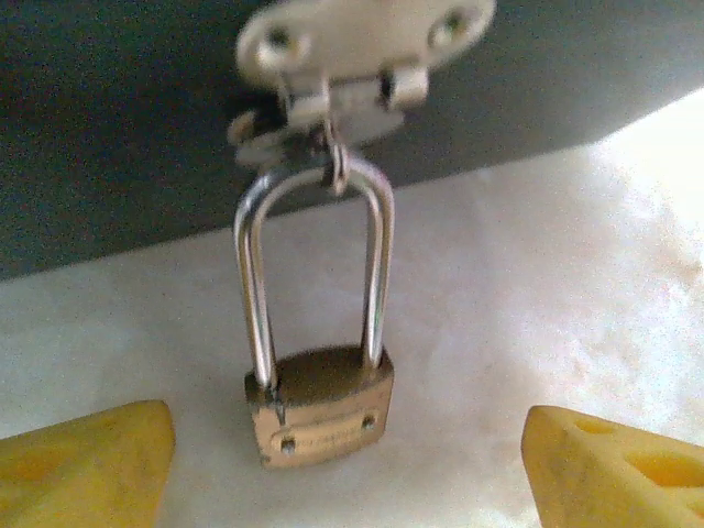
**Question:** Would a straight-line move of 3.1 cm from the gripper's fingertips be too short to reach the shackle seen at (301, 171)?
**Answer:** yes

**Question:** Please state whether the padlock seen at (319, 404) is down or up from the shackle seen at (301, 171) in the image frame.
**Answer:** down

